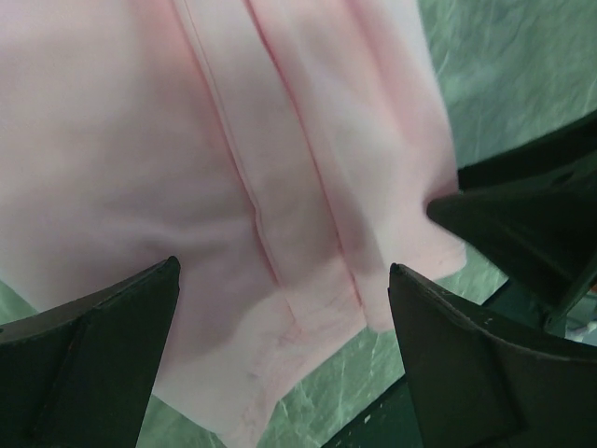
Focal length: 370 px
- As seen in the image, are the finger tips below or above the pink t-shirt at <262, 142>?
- Below.
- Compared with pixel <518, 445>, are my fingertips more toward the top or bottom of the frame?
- Top.
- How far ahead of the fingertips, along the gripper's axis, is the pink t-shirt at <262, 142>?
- 1.8 in.
